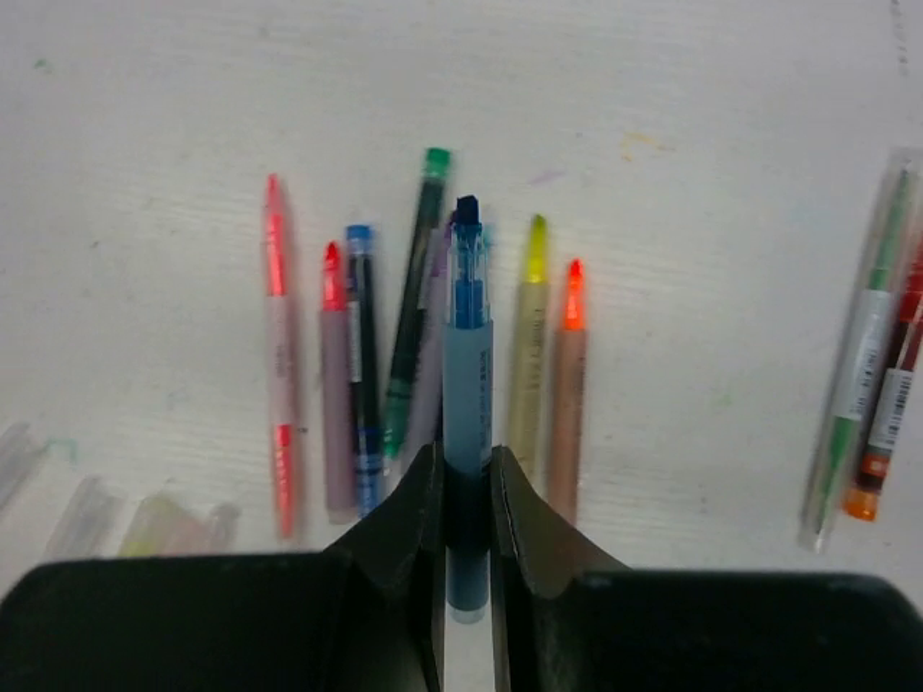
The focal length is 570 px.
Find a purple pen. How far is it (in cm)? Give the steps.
Pixel: (335, 338)
Endpoints: (332, 242), (342, 522)
Span in pixels = sqrt((342 - 332)^2 + (522 - 242)^2) = 280 px
Actual span: about 10.5 cm
Distance = focal length * actual span / span in pixels = 570 * 10.5 / 280 = 21.4 cm
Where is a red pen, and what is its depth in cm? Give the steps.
Pixel: (277, 287)
Endpoints: (274, 175), (285, 538)
Span in pixels = sqrt((285 - 274)^2 + (538 - 175)^2) = 363 px
Actual span: about 13.9 cm
Distance = focal length * actual span / span in pixels = 570 * 13.9 / 363 = 21.8 cm
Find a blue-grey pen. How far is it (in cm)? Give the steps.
Pixel: (466, 339)
Endpoints: (442, 409), (490, 409)
Span in pixels = 490 - 442 = 48 px
Actual span: about 1.0 cm
Distance = focal length * actual span / span in pixels = 570 * 1.0 / 48 = 11.9 cm
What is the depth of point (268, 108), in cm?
21.2
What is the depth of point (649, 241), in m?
0.212
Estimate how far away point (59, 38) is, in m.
0.211
